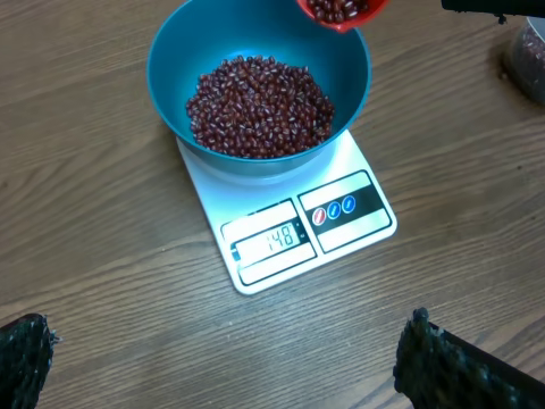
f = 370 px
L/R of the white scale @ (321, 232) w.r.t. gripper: Right.
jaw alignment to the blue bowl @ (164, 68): 5.4cm to the left and 4.0cm up.
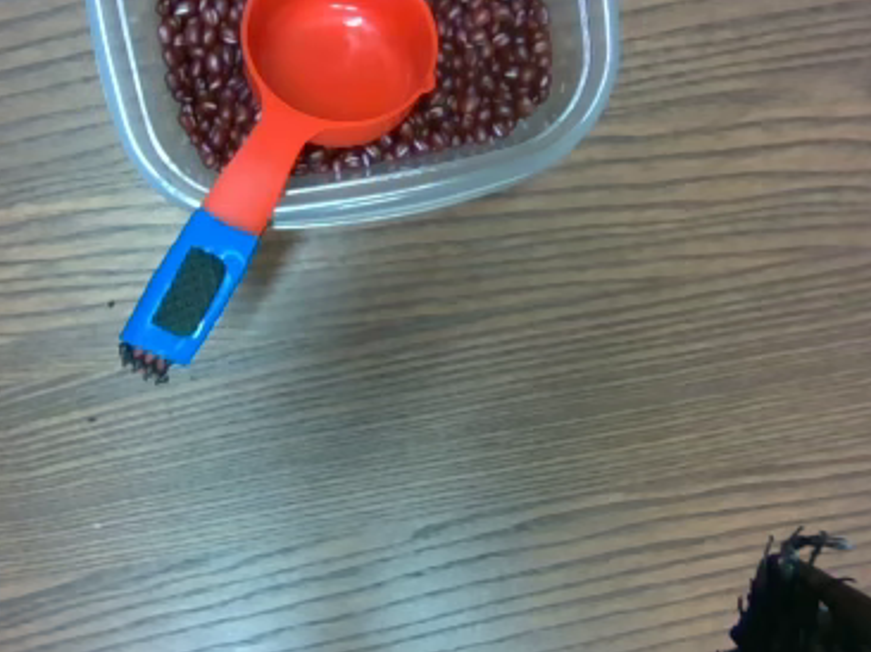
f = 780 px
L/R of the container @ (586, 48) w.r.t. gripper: Right.
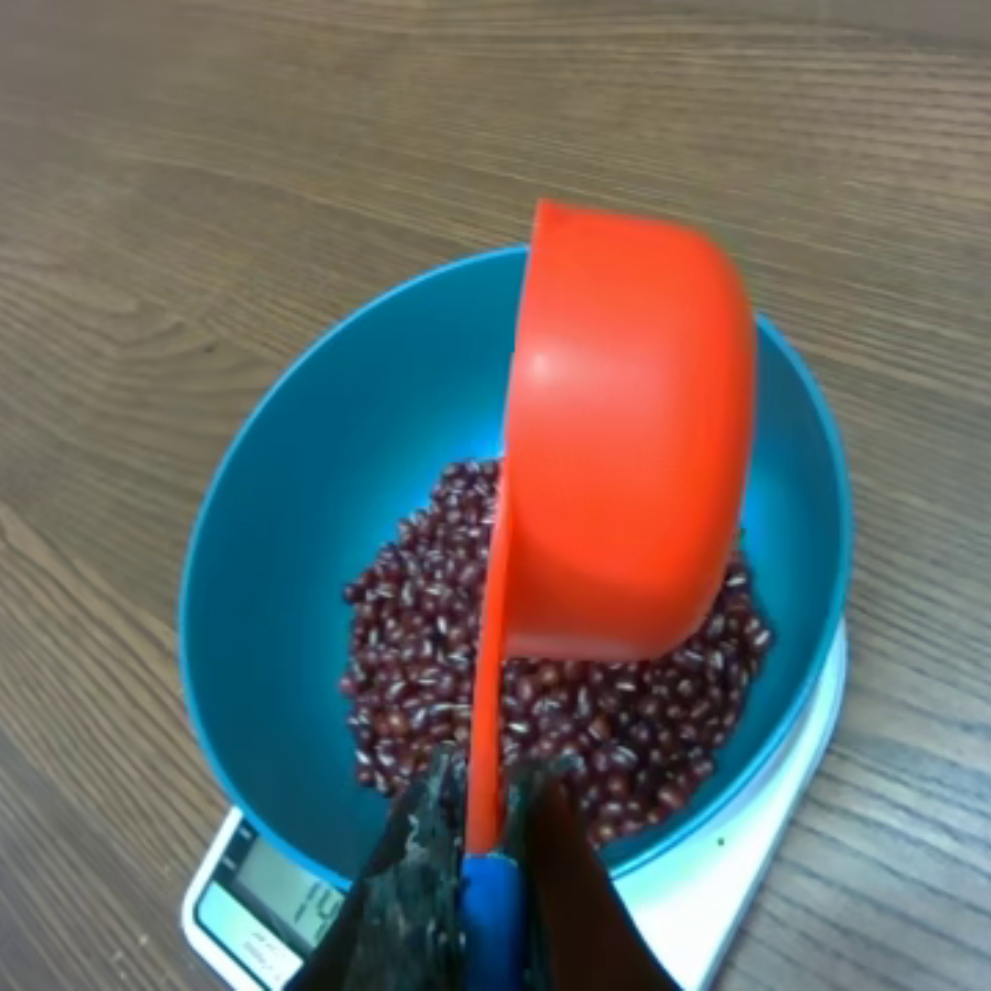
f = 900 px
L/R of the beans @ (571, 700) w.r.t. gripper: Right.
